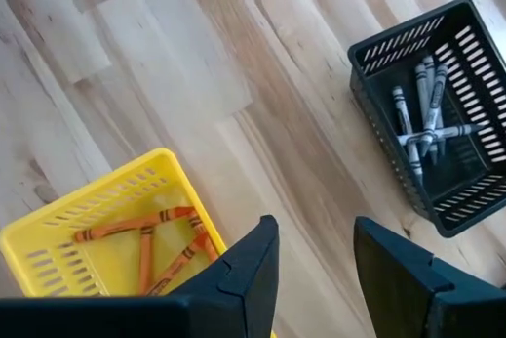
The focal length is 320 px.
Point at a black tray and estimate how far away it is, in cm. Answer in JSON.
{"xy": [500, 161], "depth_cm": 27.6}
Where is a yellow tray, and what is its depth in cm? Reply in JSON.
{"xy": [34, 237], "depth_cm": 19.9}
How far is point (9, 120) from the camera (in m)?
0.24
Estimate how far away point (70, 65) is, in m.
0.25
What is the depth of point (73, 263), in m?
0.23
